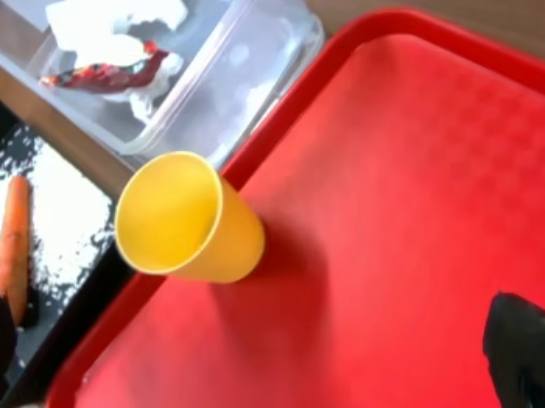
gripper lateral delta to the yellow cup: Left: 4 centimetres
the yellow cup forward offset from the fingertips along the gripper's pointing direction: 22 centimetres
